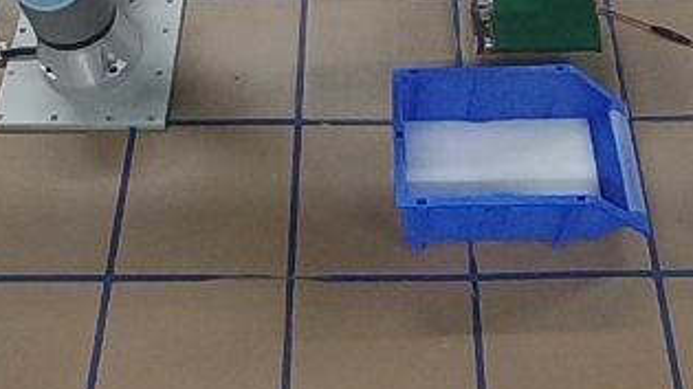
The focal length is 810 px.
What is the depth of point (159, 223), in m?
1.103
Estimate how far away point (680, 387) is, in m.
0.984
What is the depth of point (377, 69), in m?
1.220
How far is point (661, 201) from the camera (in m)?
1.109
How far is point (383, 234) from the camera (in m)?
1.091
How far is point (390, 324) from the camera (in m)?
1.029
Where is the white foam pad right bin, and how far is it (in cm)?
(458, 157), 111.6 cm
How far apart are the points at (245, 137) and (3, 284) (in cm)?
37.3
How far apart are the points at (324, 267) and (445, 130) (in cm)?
25.4
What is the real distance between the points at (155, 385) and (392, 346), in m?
0.296
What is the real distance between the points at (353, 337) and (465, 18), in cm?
52.1
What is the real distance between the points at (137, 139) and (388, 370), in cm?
49.0
